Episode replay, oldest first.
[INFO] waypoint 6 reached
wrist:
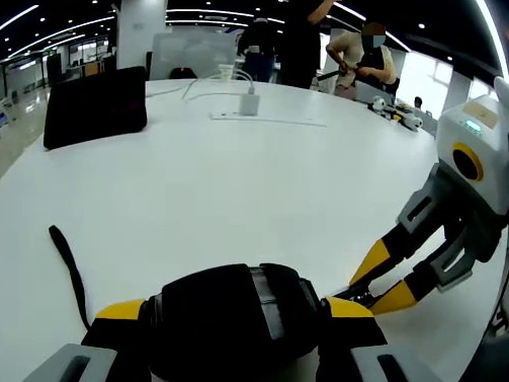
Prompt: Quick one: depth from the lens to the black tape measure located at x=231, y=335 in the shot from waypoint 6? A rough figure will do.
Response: 67 mm

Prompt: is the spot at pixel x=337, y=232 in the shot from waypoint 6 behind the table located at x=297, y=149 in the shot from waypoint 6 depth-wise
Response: Nope

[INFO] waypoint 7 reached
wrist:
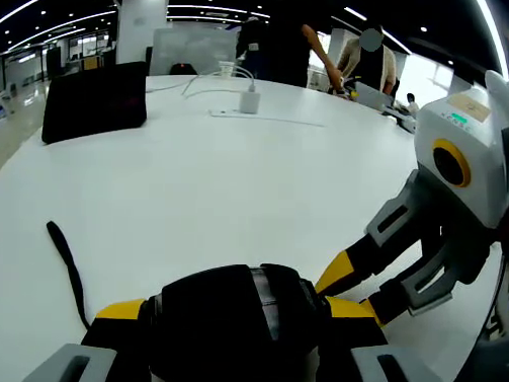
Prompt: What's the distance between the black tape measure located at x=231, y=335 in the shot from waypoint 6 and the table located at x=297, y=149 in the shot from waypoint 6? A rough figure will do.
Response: 353 mm

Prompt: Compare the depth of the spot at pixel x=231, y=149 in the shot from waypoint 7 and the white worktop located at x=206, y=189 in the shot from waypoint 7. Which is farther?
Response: The spot at pixel x=231, y=149 in the shot from waypoint 7

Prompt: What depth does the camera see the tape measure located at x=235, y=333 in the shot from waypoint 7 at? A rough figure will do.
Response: 66 mm

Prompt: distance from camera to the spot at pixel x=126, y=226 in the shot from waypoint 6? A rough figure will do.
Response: 186 mm

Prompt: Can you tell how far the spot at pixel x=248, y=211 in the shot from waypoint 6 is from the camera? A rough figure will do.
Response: 233 mm

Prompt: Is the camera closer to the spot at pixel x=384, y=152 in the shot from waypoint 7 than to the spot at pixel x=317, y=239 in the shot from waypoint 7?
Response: Nope

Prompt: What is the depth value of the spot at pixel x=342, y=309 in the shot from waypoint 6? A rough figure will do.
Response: 84 mm

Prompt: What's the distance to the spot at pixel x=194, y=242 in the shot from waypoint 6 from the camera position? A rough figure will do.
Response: 188 mm

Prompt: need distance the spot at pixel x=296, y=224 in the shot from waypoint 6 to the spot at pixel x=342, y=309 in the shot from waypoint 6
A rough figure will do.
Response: 145 mm

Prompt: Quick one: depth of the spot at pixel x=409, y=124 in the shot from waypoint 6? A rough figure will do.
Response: 1034 mm

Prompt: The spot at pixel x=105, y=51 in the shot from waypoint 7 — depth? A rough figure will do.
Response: 3170 mm

